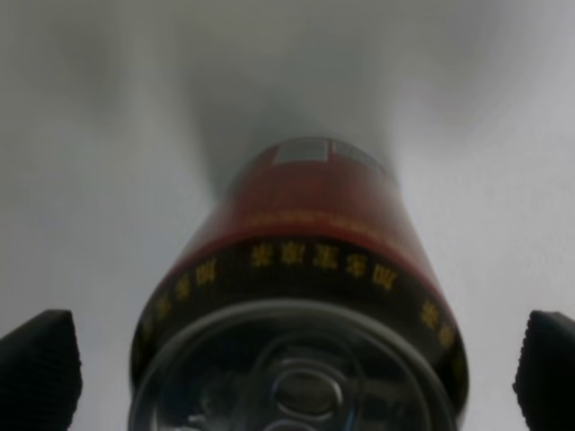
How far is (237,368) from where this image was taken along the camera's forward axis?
0.289ft

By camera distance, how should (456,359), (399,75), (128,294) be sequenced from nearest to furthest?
1. (456,359)
2. (399,75)
3. (128,294)

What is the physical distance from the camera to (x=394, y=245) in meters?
0.100

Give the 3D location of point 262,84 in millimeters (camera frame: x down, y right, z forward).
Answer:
(-44, -9, 183)

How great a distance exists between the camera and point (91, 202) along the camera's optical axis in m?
0.198

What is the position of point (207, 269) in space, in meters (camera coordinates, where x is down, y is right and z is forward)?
(0.009, -0.014, 0.091)

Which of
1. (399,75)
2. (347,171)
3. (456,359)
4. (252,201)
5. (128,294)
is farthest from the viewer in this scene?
(128,294)

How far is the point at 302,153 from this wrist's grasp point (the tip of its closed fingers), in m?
0.057

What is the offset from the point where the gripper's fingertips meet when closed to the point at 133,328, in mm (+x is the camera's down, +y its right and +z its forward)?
(13, -62, 92)

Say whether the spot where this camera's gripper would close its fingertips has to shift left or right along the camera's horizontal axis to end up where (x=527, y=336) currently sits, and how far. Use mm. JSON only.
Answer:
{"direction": "right", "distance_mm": 49}

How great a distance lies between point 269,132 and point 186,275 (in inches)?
4.02

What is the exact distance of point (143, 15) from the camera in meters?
0.180

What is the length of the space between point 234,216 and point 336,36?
0.313 ft

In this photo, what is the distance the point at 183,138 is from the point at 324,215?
10.4 centimetres

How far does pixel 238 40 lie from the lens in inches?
7.09

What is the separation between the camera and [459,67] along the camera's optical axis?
0.583 ft

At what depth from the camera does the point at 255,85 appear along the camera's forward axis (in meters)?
0.184

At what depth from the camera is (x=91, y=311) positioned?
211 mm

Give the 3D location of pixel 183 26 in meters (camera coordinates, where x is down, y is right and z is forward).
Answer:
(-0.062, -0.035, 0.180)

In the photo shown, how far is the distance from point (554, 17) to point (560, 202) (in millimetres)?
60

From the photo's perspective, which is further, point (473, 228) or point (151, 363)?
point (473, 228)

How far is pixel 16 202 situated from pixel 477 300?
0.559 ft

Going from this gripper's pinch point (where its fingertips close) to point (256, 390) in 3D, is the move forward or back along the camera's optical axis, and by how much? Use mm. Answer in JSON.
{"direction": "back", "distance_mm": 31}

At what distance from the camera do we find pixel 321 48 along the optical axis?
179 mm

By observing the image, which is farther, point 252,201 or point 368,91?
point 368,91

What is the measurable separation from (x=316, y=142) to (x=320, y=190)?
0.190 feet
